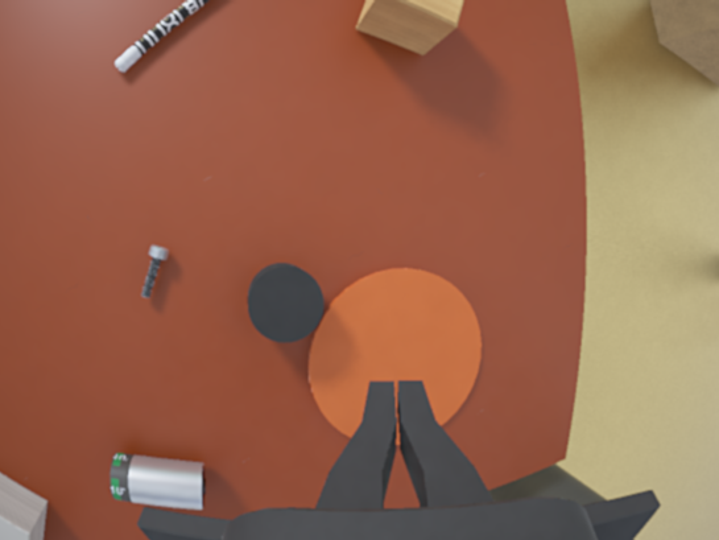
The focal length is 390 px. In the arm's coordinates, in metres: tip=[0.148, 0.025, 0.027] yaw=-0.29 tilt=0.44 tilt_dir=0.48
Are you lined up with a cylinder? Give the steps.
Cylinder: at (285, 303)
Where the gripper would land: (335, 332)
Error right in the image ≈ -0.027 m
Error up in the image ≈ 0.021 m
Image right, in the arm's axes = (cos(yaw), sin(yaw)) = (cos(-0.29), sin(-0.29)) = (0.958, -0.286)
Image up, in the arm's axes = (-sin(yaw), cos(yaw)) = (0.286, 0.958)
Move = error right · image right + error up · image up = -0.027 · (0.958, -0.286) + 0.021 · (0.286, 0.958) = (-0.020, 0.028) m
Target = tip + move = (0.148, 0.025) + (-0.020, 0.028) = (0.128, 0.053) m
Length of the move = √((-0.020)² + 0.028²) = 0.034 m
Lined up (within 0.02 m)? 0.034 ≥ 0.02, so no
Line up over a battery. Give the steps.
Battery: at (157, 481)
Where the gripper would land: (335, 332)
Error right in the image ≈ -0.102 m
Error up in the image ≈ -0.063 m
Image right, in the arm's axes = (cos(yaw), sin(yaw)) = (cos(-0.29), sin(-0.29)) = (0.958, -0.286)
Image up, in the arm's axes = (-sin(yaw), cos(yaw)) = (0.286, 0.958)
Move = error right · image right + error up · image up = -0.102 · (0.958, -0.286) + (-0.063) · (0.286, 0.958) = (-0.116, -0.031) m
Target = tip + move = (0.148, 0.025) + (-0.116, -0.031) = (0.032, -0.006) m
Length of the move = √((-0.116)² + (-0.031)²) = 0.120 m
Lined up before moving (within 0.02 m)? 0.120 ≥ 0.02, so no
